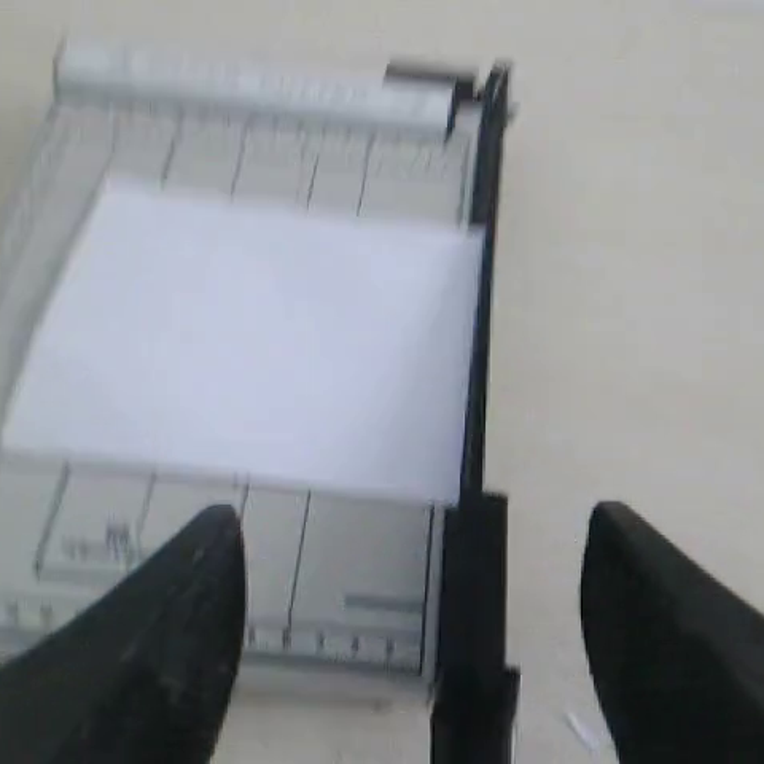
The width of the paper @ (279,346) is 15.8 cm.
